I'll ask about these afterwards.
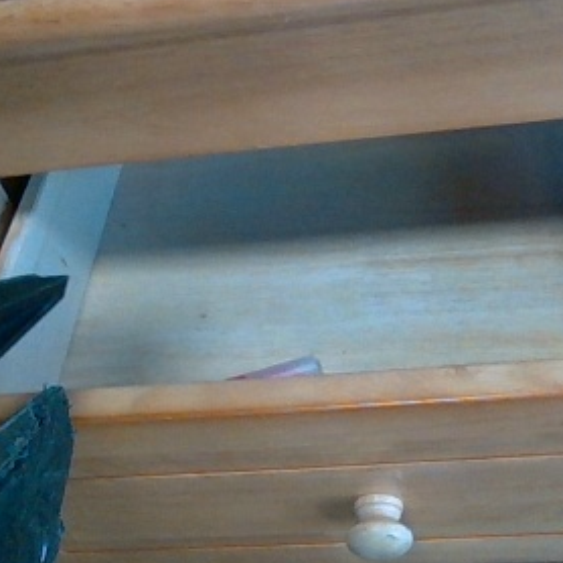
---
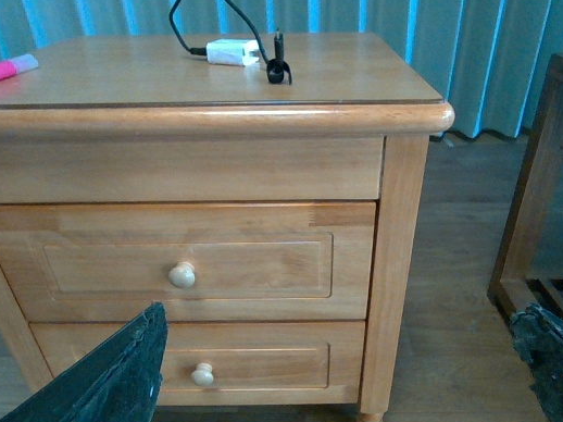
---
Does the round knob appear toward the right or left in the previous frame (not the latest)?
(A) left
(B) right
(B)
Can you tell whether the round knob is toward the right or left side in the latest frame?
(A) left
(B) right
(A)
